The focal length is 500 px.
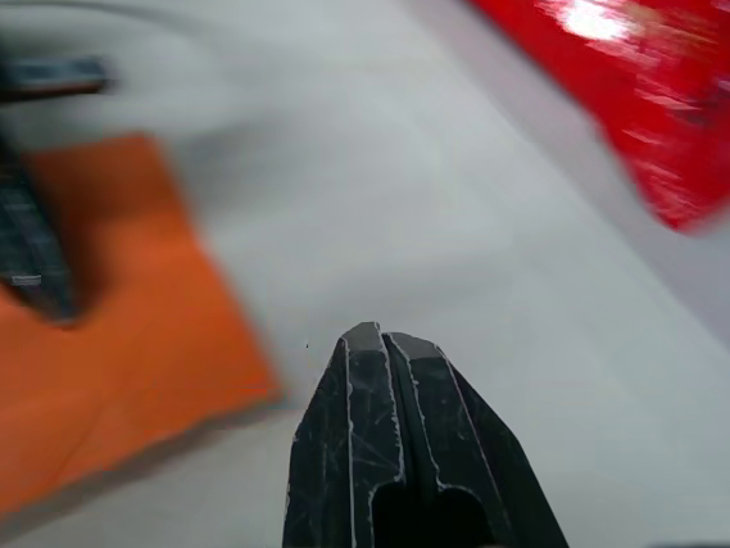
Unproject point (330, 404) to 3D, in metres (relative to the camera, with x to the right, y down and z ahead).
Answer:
(-0.005, 0.018, 0.069)

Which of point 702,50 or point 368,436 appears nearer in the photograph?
point 368,436

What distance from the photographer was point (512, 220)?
0.763 ft

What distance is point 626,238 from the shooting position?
0.239 metres

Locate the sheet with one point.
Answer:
(93, 349)

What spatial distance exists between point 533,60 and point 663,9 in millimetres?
77

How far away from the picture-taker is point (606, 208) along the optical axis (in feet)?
0.806

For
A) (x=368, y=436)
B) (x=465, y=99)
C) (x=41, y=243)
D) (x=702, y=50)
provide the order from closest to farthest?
(x=368, y=436) → (x=41, y=243) → (x=702, y=50) → (x=465, y=99)

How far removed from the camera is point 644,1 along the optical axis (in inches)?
8.74

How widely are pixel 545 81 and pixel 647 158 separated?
0.075 meters

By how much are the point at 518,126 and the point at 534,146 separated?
1.5 cm

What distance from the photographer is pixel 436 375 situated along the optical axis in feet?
0.243

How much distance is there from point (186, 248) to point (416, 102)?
0.143m

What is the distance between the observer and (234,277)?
18.7 cm

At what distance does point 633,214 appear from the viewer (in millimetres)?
246

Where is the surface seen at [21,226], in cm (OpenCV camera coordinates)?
(-10.9, -1.5, 15.4)

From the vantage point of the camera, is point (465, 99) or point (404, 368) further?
point (465, 99)

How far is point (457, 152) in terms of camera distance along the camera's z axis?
249 millimetres
